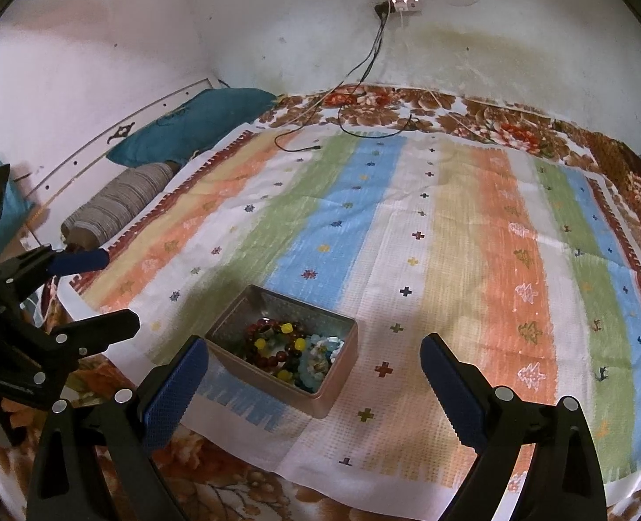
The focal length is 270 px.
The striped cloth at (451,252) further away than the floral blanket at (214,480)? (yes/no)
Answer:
Yes.
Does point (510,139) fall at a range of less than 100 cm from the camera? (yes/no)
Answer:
Yes.
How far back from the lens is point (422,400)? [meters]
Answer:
Somewhere near 0.240 m.
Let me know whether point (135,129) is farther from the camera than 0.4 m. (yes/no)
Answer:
Yes.
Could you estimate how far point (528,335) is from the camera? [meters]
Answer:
Roughly 0.266 m from the viewpoint.
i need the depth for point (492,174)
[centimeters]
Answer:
Looks like 52.7 cm.
